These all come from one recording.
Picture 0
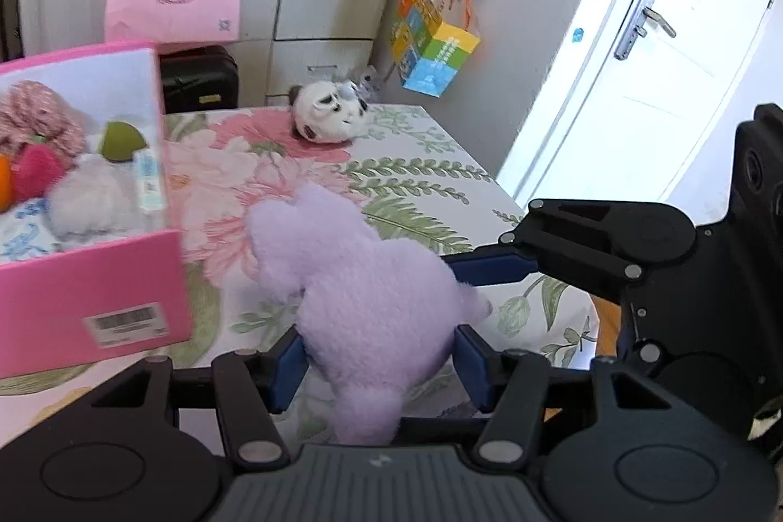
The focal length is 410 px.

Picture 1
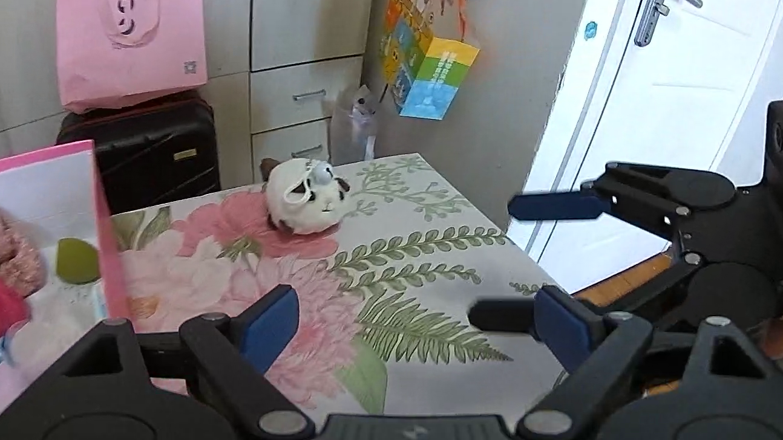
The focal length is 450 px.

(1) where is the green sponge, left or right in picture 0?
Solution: Left
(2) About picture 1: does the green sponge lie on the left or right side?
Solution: Left
